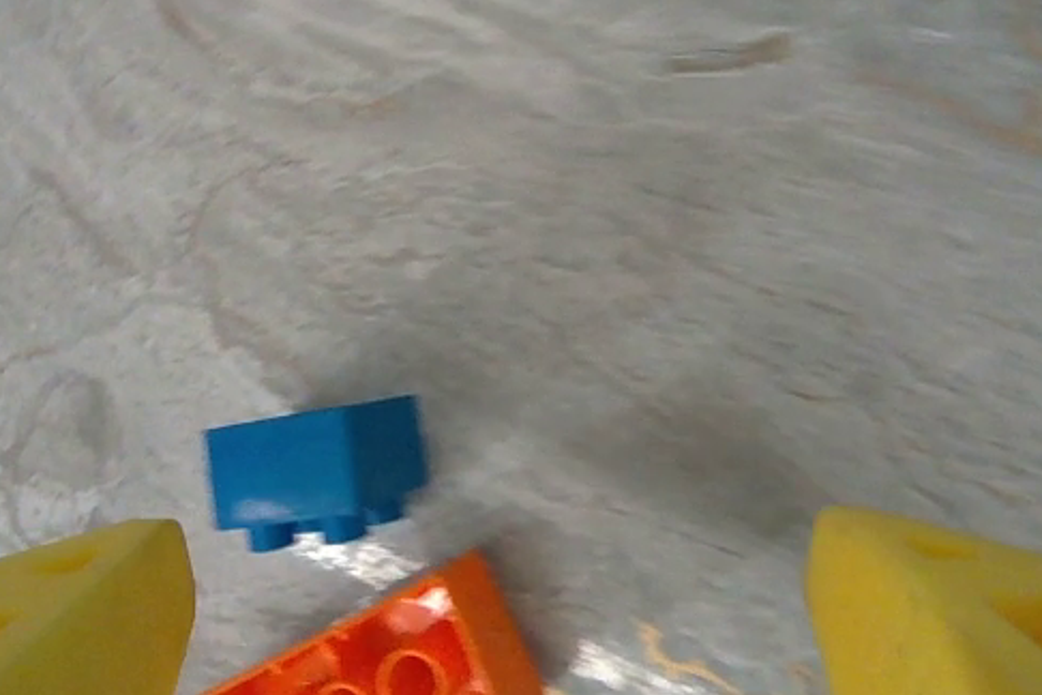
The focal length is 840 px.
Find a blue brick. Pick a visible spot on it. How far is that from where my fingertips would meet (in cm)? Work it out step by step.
Where the fingertips would meet: pixel (499, 554), depth: about 9.3 cm
Blue brick: pixel (337, 472), depth: about 15.1 cm
Ahead = object depth - fingertip depth = 15.1 - 9.3 = 5.8 cm
Right of the fingertips: about -2.8 cm
Down from the fingertips: about 0.7 cm
Total distance = sqrt(ahead^2 + right^2 + down^2) = sqrt(5.8^2 + (-2.8)^2 + 0.7^2) = 6.5 cm
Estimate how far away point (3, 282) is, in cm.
22.3
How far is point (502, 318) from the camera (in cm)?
17.5
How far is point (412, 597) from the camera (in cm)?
15.1
